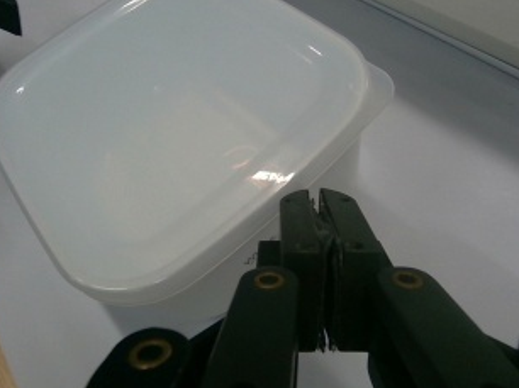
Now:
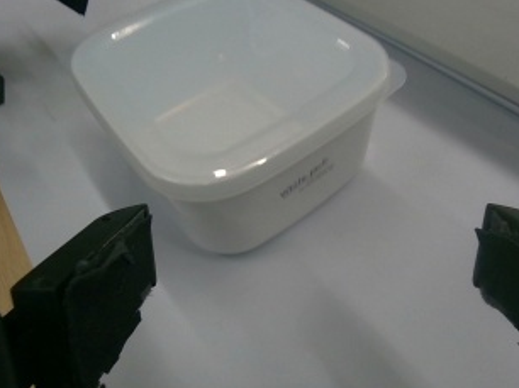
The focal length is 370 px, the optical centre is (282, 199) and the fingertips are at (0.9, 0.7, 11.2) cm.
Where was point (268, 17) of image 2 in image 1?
[216, 26]
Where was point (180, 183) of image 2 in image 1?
[103, 289]
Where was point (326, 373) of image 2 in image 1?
out of view
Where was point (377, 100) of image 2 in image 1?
[360, 130]
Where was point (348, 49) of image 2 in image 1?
[318, 61]
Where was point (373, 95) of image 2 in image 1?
[353, 125]
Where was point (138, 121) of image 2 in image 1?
[53, 200]
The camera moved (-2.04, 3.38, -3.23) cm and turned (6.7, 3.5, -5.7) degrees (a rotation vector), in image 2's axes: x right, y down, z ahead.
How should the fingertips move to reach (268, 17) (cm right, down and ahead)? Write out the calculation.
Match in image 1: (216, 26)
Lens distortion: small
Without the rotation = (216, 26) rotated by (-6.7, -3.5, 5.7) degrees = (211, 68)
Shift in x = 211 − 268 = -57 px
Pixels from centre = 211 − 282 = -71 px
Depth = (focal length × move right − pixels from centre × move ahead) ÷ shift = (370 × (-2.04) − (-71) × (-3.23)) ÷ (-57) = (-754.8 − 229.33) ÷ (-57) = -984.13 ÷ (-57) = 17.3 cm
Right of the camera = (x − centre x) × depth ÷ focal length = (268 − 282) × 17.3 ÷ 370 = -0.7 cm
Down from the camera = (y − centre y) × depth ÷ focal length = (17 − 199) × 17.3 ÷ 370 = -8.5 cm
From the fingertips = (right, down, depth) − fingertips = (-0.7, -8.5, 17.3) − (0.9, 0.7, 11.2) = (-1.6, -9.2, 6.1) cm
Would closing now pinch that exact spot? no
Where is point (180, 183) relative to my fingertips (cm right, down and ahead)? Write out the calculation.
Match in image 1: (103, 289)
Lens distortion: small
Without the rotation = (103, 289) rotated by (-6.7, -3.5, 5.7) degrees = (56, 319)
Shift in y = 319 − 183 = 136 px
Pixels from centre = 319 − 199 = 120 px
Depth = (focal length × move down − pixels from centre × move ahead) ÷ shift = (370 × 3.38 − 120 × (-3.23)) ÷ 136 = (1250.6 − (-387.6)) ÷ 136 = 1638.2 ÷ 136 = 12.0 cm
Right of the camera = (x − centre x) × depth ÷ focal length = (180 − 282) × 12.0 ÷ 370 = -3.3 cm
Down from the camera = (y − centre y) × depth ÷ focal length = (183 − 199) × 12.0 ÷ 370 = -0.5 cm
From the fingertips = (right, down, depth) − fingertips = (-3.3, -0.5, 12.0) − (0.9, 0.7, 11.2) = (-4.2, -1.2, 0.8) cm
Would closing now pinch that exact spot? maybe
